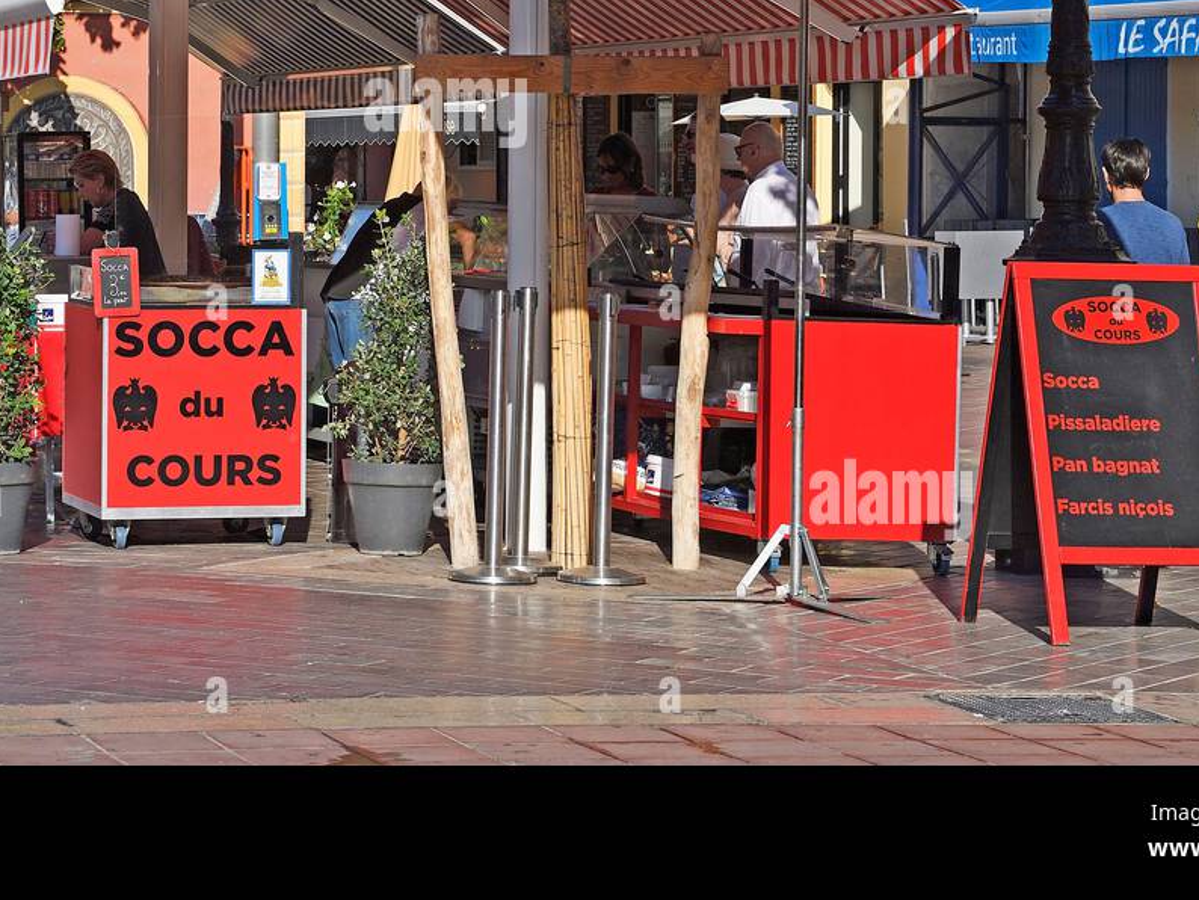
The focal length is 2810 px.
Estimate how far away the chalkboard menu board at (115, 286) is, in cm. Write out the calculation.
Edges: (116, 247), (116, 315)
Physical span ≈ 28.2 cm
Apparent span = 315 - 247 = 68 px
Depth = focal length * physical span / apparent span = 2810 * 28.2 / 68 = 1165.3 cm
